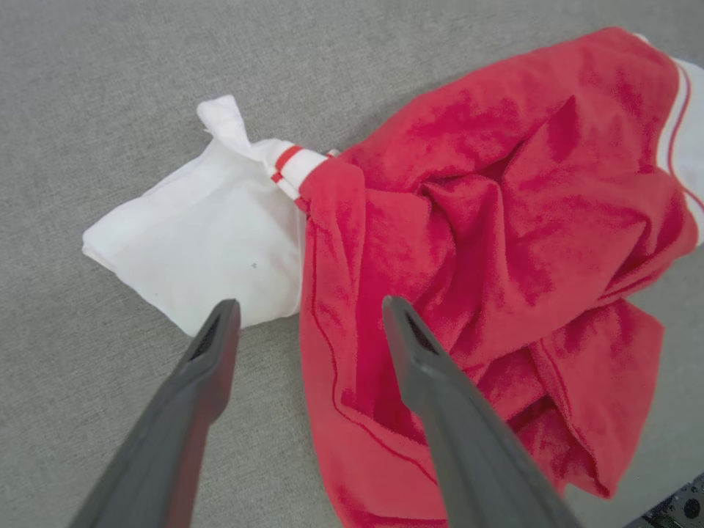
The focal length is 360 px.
(1) How much farther from the viewer is point (663, 404) than point (53, 268) in centimeters?
Solution: 5.6 centimeters
(2) How much farther from the viewer is point (570, 108) than point (85, 404) in centimeters?
Solution: 2.9 centimeters
(3) How much farther from the viewer is point (636, 488) than point (171, 245) in centimeters?
Solution: 5.4 centimeters
(4) distance camera point (442, 100)
Give it in centimeters.
Solution: 18.1 centimeters
(5) Straight-line distance, point (570, 108) to point (53, 268) in centimeters?
Solution: 28.9 centimeters
